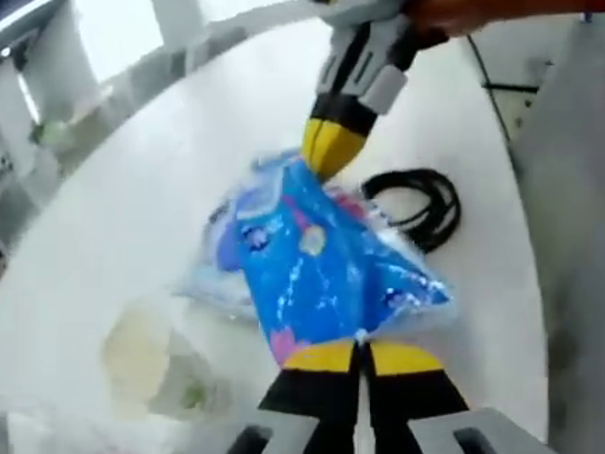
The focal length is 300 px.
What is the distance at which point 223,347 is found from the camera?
22.8cm

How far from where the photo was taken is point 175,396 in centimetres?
14.5

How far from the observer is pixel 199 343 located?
237 millimetres

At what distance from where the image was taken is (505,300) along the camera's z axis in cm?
17.9

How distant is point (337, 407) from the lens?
65mm

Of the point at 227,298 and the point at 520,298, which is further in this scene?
the point at 227,298

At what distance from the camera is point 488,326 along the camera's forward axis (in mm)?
172

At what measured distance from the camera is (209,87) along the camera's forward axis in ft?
2.825

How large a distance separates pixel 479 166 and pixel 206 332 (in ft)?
1.075

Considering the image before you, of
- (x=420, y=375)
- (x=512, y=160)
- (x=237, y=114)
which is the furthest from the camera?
(x=237, y=114)

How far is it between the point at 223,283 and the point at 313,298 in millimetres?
137

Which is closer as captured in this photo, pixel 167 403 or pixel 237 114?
pixel 167 403

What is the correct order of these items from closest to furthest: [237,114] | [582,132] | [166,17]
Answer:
1. [582,132]
2. [237,114]
3. [166,17]

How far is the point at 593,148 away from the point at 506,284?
0.145 meters

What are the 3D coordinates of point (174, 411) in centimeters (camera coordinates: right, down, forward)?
(-8.6, 11.4, 14.7)

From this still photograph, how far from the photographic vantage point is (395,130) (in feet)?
1.227

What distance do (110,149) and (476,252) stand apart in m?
0.987

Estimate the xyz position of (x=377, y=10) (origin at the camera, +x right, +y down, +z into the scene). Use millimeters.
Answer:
(41, -138, 147)

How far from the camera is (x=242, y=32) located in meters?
2.257

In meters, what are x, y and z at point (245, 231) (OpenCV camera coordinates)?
(-0.039, 0.003, 0.200)

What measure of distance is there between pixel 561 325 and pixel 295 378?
0.214 meters

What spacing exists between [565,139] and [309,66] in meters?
0.666

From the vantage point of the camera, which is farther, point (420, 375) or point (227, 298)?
point (227, 298)
